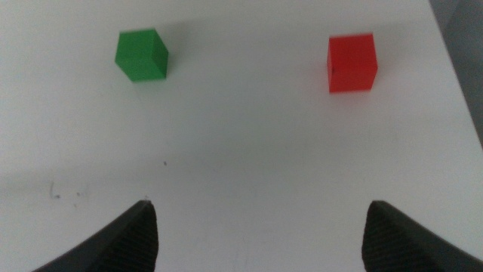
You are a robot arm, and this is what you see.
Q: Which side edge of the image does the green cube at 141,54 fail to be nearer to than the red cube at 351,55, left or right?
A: right
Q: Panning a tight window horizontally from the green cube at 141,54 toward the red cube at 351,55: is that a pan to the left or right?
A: right
